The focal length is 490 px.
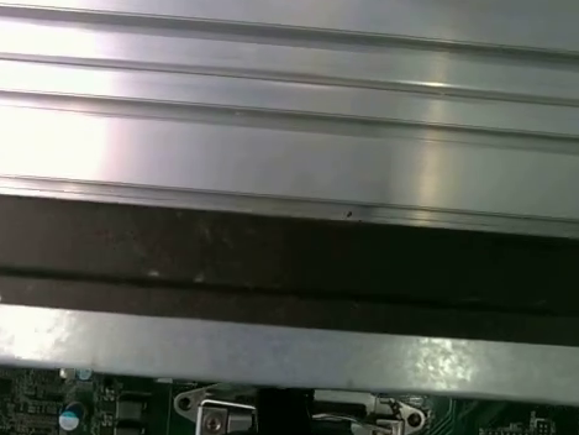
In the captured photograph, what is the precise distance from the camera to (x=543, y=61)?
0.794ft

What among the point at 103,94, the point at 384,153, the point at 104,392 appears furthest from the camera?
the point at 384,153

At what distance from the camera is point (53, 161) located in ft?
0.72

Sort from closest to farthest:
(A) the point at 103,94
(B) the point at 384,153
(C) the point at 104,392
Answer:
1. (C) the point at 104,392
2. (A) the point at 103,94
3. (B) the point at 384,153

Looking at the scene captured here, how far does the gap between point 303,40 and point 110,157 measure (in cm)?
10.5

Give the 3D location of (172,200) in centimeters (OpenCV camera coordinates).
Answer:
(-5.6, -0.8, 22.9)

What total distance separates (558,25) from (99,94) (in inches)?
8.61

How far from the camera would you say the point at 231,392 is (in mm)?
200

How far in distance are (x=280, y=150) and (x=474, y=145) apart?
0.309 feet

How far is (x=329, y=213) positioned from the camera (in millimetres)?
239

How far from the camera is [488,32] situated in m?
0.24

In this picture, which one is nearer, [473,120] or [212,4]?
[212,4]

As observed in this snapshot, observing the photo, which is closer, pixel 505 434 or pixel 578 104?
pixel 505 434

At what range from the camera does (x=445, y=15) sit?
233mm

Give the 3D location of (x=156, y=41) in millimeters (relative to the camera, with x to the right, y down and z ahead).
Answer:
(-61, -80, 218)

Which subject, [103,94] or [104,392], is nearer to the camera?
[104,392]

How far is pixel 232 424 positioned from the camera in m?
0.19

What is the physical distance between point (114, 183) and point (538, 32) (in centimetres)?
21.3

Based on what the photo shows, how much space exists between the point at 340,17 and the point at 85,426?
0.21m

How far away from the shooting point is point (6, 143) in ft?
0.69

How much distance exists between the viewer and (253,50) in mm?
225

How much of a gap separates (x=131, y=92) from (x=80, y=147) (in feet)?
0.12

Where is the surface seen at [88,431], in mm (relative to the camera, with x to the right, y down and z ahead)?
(-83, 88, 194)
